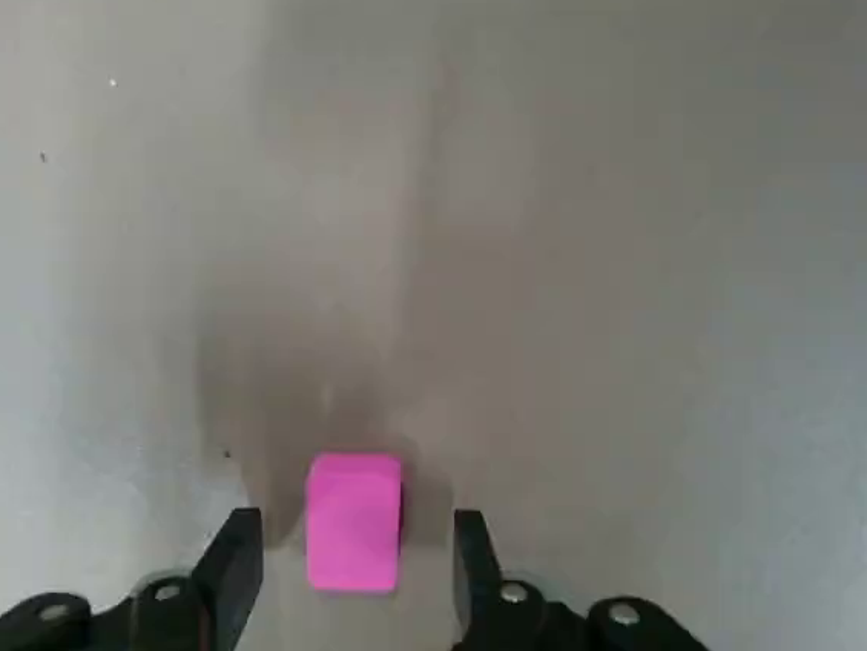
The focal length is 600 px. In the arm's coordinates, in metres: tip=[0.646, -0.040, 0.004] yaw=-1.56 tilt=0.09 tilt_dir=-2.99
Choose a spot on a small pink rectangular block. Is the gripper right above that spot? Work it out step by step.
Small pink rectangular block: pixel (352, 489)
Spot straight below the gripper: (359, 536)
Offset right in the picture ≈ -0.001 m
Offset up in the picture ≈ 0.017 m
Picture right, in the arm's axes = (cos(yaw), sin(yaw)) = (cos(-1.56), sin(-1.56)) = (0.011, -1.000)
Picture up, in the arm's axes = (-sin(yaw), cos(yaw)) = (1.000, 0.011)
Move = offset right × picture right + offset up × picture up = -0.001 × (0.011, -1.000) + 0.017 × (1.000, 0.011) = (0.017, 0.001) m
Goal = tip + move = (0.646, -0.040) + (0.017, 0.001) = (0.663, -0.039) m
Length of the move = √(0.017² + 0.001²) = 0.017 m
Lined up (within 0.02 m)? 0.017 < 0.02, so yes
